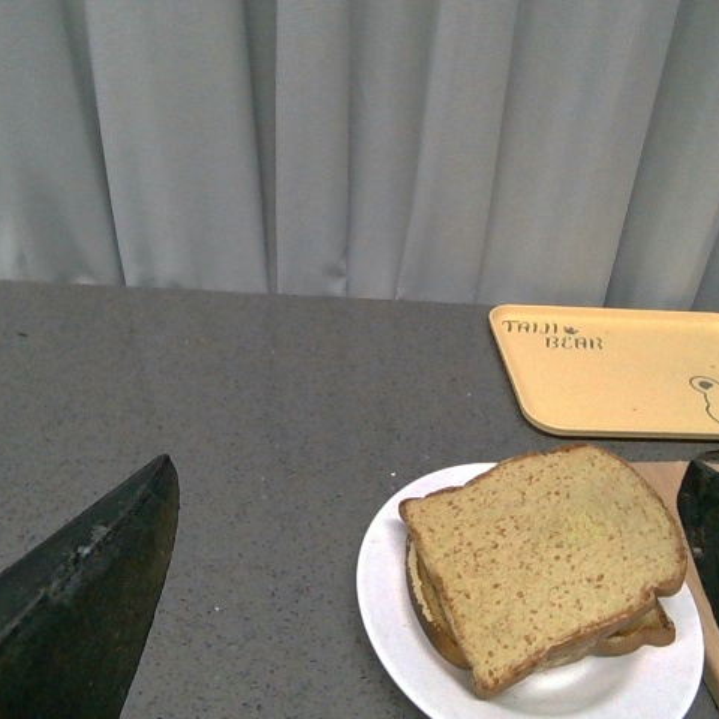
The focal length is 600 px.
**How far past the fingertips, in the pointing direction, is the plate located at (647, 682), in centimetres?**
Approximately 11.1 cm.

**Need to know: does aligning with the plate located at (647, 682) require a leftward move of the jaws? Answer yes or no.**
No

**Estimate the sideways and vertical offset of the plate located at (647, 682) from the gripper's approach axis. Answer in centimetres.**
Right by 13.9 cm, down by 23.7 cm.

